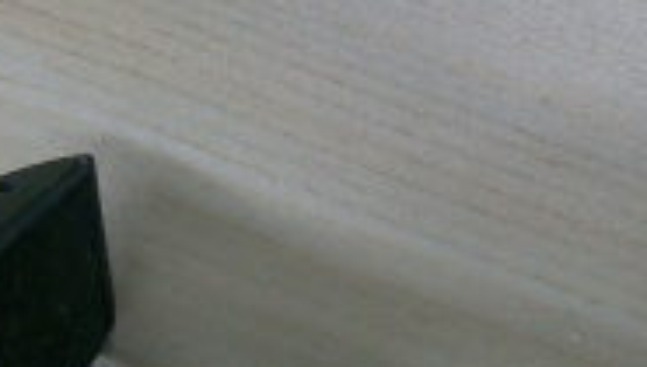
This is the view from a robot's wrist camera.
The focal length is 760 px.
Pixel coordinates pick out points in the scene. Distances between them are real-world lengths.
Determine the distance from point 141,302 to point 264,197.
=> The distance is about 0.020 metres.
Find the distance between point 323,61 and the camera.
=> Looks like 0.100 metres.
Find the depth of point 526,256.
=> Its depth is about 0.095 metres.
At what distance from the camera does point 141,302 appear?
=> Maybe 0.101 metres.
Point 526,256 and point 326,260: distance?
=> Straight line: 0.025 metres.
